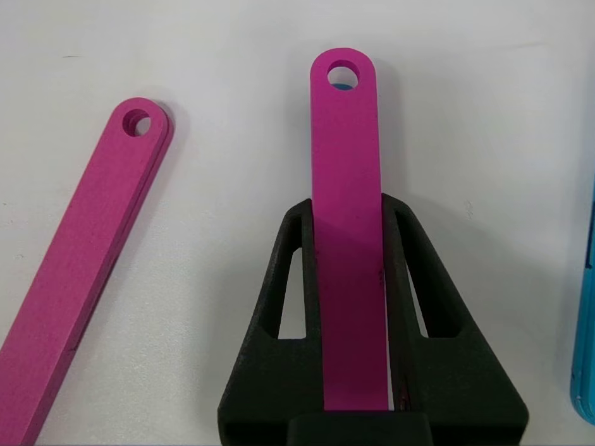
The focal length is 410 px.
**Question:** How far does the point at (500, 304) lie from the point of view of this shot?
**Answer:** 12.1 centimetres

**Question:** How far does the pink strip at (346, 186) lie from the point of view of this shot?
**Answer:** 11.8 centimetres

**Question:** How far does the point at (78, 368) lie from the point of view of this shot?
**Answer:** 12.8 centimetres

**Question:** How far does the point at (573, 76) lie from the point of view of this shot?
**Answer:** 12.8 centimetres

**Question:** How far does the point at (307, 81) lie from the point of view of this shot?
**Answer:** 13.5 centimetres

